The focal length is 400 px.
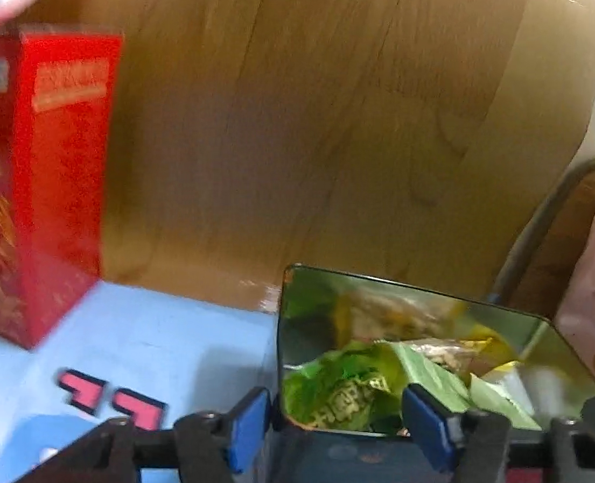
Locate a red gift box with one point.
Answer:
(5, 179)

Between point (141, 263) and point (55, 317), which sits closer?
point (55, 317)

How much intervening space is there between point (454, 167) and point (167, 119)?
225mm

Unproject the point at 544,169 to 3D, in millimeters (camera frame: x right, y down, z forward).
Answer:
(201, -67, 284)

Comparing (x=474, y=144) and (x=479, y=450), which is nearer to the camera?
(x=479, y=450)

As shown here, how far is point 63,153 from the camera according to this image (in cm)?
21.2

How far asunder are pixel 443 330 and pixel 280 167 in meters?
0.173

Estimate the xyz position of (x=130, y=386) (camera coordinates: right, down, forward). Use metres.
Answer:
(-0.106, 0.085, 0.221)

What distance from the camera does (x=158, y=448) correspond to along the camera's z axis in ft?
0.269

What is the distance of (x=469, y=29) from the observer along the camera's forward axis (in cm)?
24.0

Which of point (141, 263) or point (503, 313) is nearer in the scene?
point (503, 313)

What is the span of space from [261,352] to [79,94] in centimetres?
21.6

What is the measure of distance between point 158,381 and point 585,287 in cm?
34.9

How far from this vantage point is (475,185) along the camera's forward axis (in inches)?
11.86

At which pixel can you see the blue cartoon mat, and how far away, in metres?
(145, 340), 0.261 metres

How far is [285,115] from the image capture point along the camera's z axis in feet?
0.932

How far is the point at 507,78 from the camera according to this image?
0.252m

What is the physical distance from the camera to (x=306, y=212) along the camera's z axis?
1.063ft

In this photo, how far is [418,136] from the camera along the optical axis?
0.284 meters
